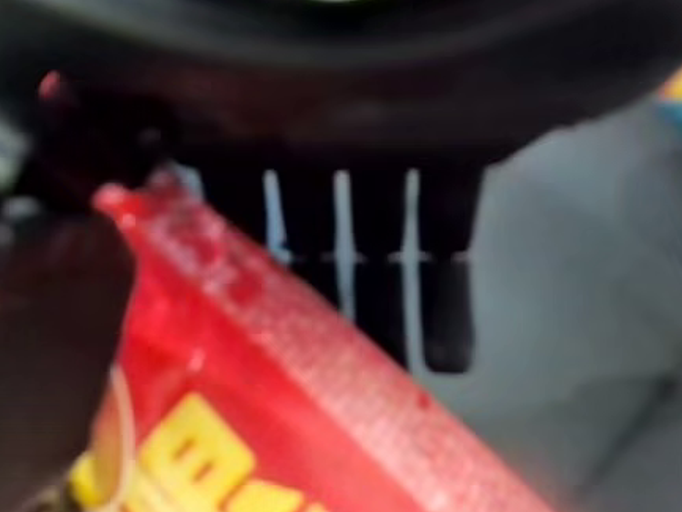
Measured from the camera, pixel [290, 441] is 7.5 centimetres away.
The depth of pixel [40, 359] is 6.4 centimetres.
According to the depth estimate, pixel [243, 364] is 7.8 centimetres from the camera.
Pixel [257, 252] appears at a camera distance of 8.8 centimetres.
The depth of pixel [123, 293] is 7.2 centimetres.
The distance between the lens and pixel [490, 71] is 5.6 centimetres.
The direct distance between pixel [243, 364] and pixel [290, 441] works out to 1.4 centimetres.
